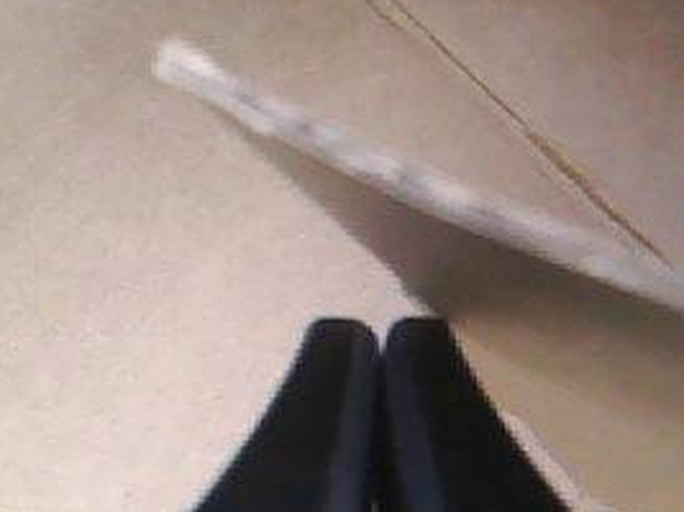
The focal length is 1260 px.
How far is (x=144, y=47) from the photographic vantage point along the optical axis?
0.983 ft

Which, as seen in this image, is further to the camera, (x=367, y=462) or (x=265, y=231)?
(x=265, y=231)

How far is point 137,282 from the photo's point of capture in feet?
0.946

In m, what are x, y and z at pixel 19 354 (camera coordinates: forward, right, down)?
(0.295, -0.073, 0.022)

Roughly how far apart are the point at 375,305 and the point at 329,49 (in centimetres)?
5.9

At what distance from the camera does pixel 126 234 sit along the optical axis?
0.957 ft

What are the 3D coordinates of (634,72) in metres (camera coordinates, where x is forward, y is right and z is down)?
(0.258, 0.060, -0.038)

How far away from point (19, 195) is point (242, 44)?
0.212ft

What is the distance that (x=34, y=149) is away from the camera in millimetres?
304

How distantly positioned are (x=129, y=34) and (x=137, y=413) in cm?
8.9

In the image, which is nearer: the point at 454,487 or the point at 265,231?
the point at 454,487

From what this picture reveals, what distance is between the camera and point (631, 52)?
25.9cm

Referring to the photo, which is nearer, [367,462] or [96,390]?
[367,462]

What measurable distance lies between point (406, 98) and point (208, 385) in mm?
75

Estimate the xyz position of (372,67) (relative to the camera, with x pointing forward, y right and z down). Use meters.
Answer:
(0.279, 0.007, -0.042)

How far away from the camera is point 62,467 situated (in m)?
0.286

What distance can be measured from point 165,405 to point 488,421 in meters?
0.188

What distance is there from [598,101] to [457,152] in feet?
0.104

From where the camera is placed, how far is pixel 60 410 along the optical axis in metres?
0.289

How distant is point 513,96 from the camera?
0.266 m

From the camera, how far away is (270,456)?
0.310 ft
